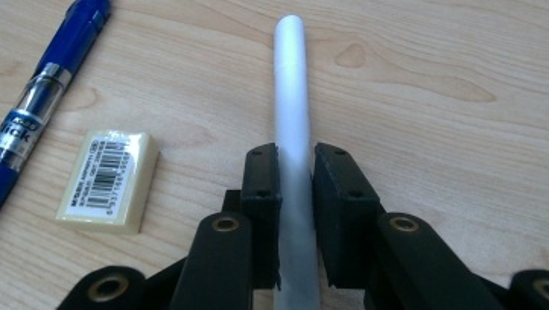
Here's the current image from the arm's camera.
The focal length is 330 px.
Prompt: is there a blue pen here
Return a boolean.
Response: True

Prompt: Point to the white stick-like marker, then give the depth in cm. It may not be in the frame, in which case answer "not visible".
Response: column 291, row 114, 10.0 cm

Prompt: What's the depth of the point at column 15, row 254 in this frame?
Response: 10.2 cm.

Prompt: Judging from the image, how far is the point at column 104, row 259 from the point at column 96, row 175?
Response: 2.7 cm.

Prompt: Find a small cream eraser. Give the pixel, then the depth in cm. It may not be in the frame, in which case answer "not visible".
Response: column 107, row 178, 10.1 cm

